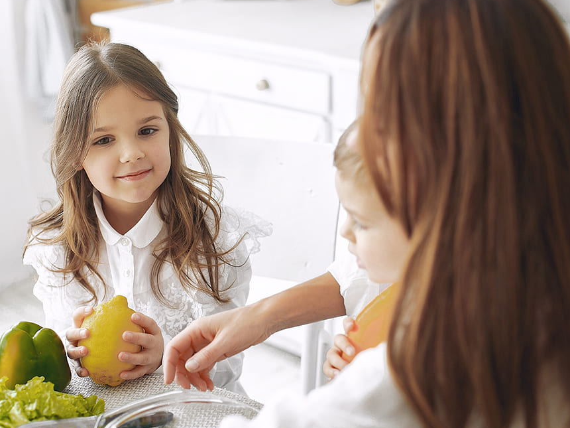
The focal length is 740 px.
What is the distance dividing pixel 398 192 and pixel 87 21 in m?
2.45

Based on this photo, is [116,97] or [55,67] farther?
[55,67]

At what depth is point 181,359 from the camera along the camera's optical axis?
898mm

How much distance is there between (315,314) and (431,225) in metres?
0.57

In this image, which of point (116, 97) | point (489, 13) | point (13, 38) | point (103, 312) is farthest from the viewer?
point (13, 38)

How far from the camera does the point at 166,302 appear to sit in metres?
1.25

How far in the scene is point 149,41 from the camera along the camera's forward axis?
2.07m

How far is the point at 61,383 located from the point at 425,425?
475mm

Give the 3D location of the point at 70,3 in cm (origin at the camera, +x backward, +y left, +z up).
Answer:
(-267, 77, 76)

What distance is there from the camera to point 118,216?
4.10ft

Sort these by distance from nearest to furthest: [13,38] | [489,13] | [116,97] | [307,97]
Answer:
[489,13] → [116,97] → [307,97] → [13,38]

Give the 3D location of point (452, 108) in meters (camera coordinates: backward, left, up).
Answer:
(-0.47, -0.11, 0.07)

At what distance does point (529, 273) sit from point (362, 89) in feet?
0.59

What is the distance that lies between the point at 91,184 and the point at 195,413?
67 centimetres

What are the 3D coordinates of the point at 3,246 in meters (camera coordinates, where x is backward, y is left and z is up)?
(-2.62, 1.00, -0.12)

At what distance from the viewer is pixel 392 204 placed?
52 cm

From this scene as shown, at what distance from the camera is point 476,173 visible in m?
0.47

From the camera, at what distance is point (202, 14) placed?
7.05ft

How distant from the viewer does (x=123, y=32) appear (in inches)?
83.1

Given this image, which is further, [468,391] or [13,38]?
[13,38]

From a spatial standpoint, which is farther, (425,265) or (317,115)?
(317,115)

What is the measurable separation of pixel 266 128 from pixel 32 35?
1.07 meters

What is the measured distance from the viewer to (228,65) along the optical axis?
6.27ft
